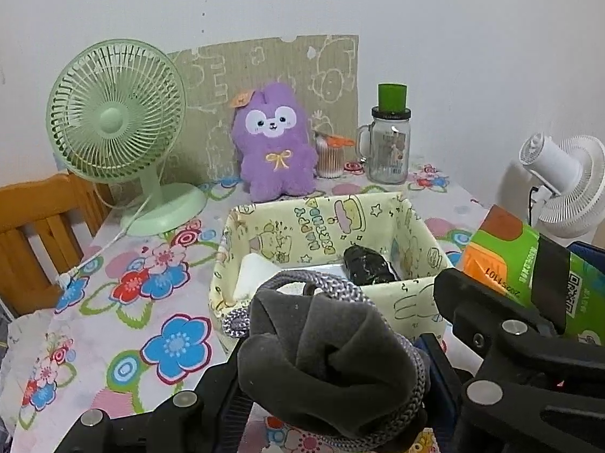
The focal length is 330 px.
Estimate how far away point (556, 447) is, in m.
0.039
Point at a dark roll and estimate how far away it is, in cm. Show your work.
Pixel: (368, 265)
Edges: (343, 267), (387, 261)
Size in pixels = sqrt((387 - 343)^2 + (267 - 261)^2) = 44 px
Real size: about 4.8 cm
Depth = focal length * real size / size in pixels = 330 * 4.8 / 44 = 36.0 cm
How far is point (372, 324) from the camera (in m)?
0.073
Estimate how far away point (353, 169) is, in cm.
67.3
